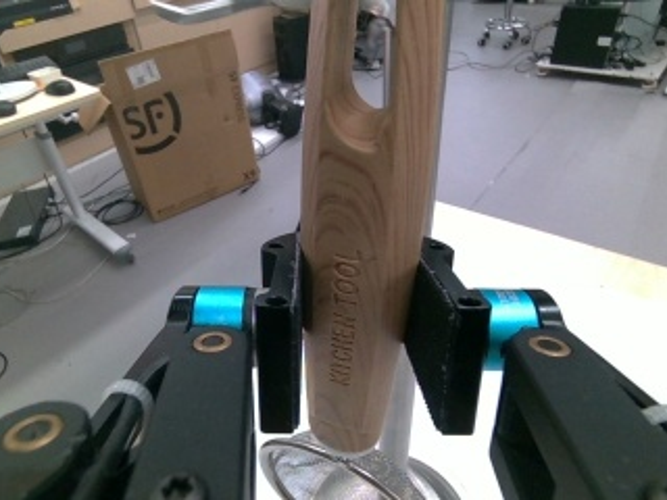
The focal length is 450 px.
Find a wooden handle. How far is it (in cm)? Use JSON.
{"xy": [372, 146], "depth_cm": 8.1}
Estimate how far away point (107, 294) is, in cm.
156.8
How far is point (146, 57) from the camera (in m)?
1.584
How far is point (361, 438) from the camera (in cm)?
11.9
